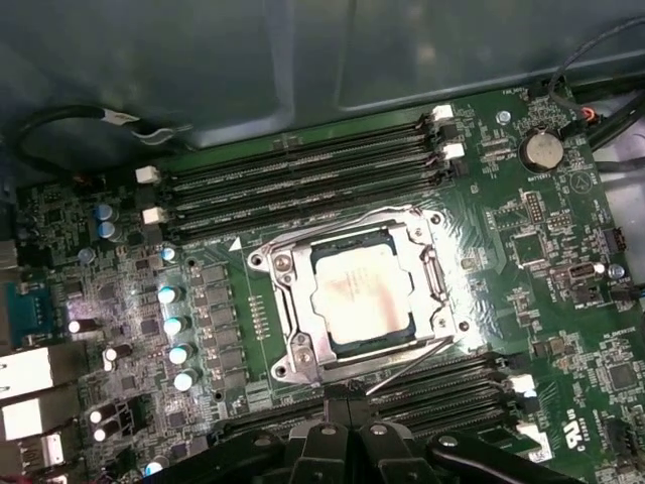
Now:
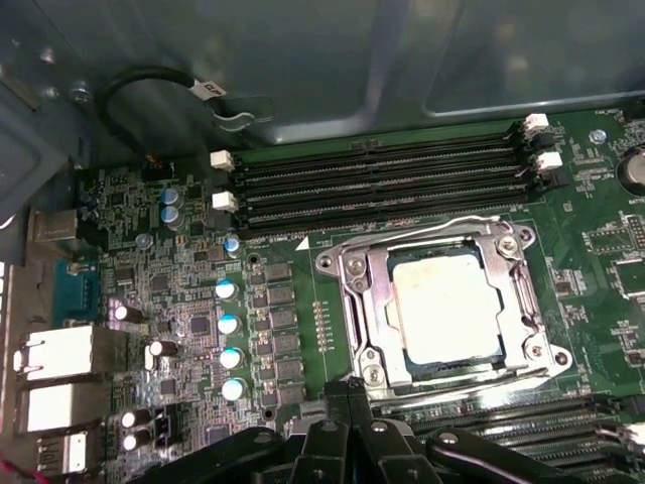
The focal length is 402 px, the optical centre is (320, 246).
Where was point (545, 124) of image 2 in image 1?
[449, 115]
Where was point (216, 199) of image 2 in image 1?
[146, 215]
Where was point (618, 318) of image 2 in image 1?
[513, 286]
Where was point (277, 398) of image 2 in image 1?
[224, 382]
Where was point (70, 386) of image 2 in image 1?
[37, 399]
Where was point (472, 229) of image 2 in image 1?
[387, 218]
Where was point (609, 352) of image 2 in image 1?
[504, 316]
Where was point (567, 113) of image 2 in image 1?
[478, 94]
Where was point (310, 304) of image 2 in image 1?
[246, 298]
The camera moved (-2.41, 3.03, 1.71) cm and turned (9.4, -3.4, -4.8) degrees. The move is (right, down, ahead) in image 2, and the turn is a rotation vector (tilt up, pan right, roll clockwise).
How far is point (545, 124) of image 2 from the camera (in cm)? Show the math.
Match in image 1: (449, 115)
Lens distortion: small
With the camera's turn undone = (449, 115) rotated by (-9.4, 3.4, 4.8) degrees = (478, 195)
Disparity in y = 195 − 124 = 71 px
Pixels from centre = 195 − 246 = -51 px
Depth = (focal length × move down − pixels from centre × move ahead) ÷ disparity = (402 × 3.03 − (-51) × 1.71) ÷ 71 = (1218.06 − (-87.21)) ÷ 71 = 1305.27 ÷ 71 = 18.4 cm
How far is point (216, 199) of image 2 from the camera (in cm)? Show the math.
Match in image 1: (146, 215)
Lens distortion: small
With the camera's turn undone = (146, 215) rotated by (-9.4, 3.4, 4.8) degrees = (174, 268)
Disparity in y = 268 − 199 = 69 px
Pixels from centre = 268 − 246 = 22 px
Depth = (focal length × move down − pixels from centre × move ahead) ÷ disparity = (402 × 3.03 − 22 × 1.71) ÷ 69 = (1218.06 − 37.62) ÷ 69 = 1180.44 ÷ 69 = 17.1 cm
